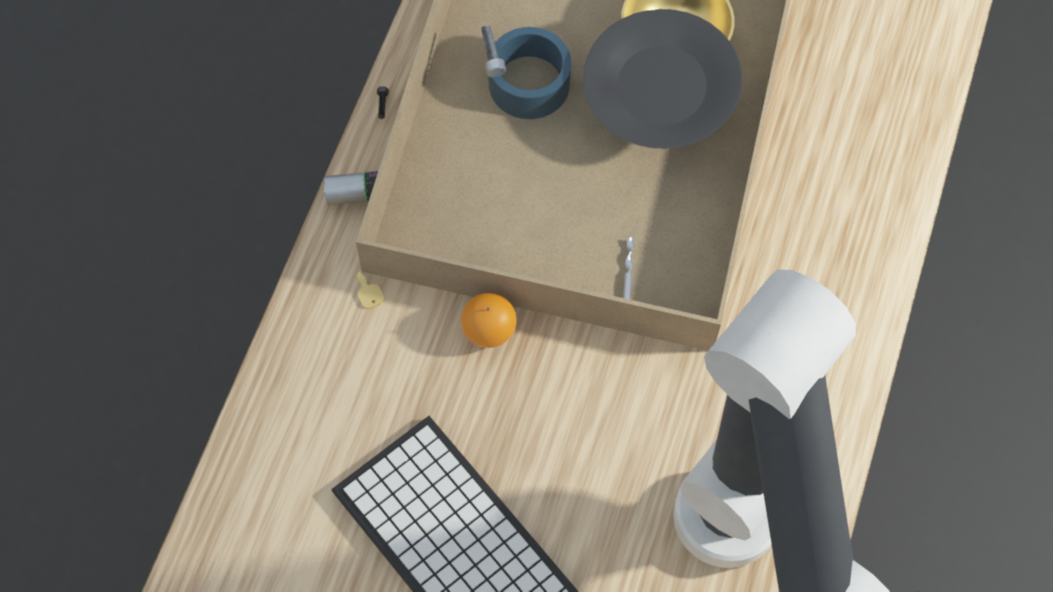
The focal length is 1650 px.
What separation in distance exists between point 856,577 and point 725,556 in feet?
1.157

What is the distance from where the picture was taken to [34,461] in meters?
2.451

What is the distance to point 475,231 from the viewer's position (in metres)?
1.857

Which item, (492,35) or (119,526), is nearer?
(492,35)

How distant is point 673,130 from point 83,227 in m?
1.155

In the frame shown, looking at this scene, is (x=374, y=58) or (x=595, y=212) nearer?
(x=595, y=212)

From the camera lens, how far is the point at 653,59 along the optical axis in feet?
6.210

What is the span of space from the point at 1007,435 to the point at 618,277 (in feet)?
3.039

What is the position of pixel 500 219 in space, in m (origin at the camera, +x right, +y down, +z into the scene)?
(-0.029, -0.087, 1.864)

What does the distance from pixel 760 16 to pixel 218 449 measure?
2.691 ft

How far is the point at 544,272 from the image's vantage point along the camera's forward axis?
183.7 centimetres

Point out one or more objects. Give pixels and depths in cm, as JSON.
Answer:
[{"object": "bolt", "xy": [382, 103], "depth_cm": 191.7}, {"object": "key", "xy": [369, 293], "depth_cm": 182.4}]

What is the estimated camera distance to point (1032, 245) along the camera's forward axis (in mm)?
2613

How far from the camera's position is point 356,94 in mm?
2717

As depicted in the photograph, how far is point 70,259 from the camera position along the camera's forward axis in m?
2.588

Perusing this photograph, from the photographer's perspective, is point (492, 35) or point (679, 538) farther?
point (492, 35)

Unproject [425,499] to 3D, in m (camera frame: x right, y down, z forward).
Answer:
(-0.105, 0.212, 1.713)

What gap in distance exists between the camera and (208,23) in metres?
2.771
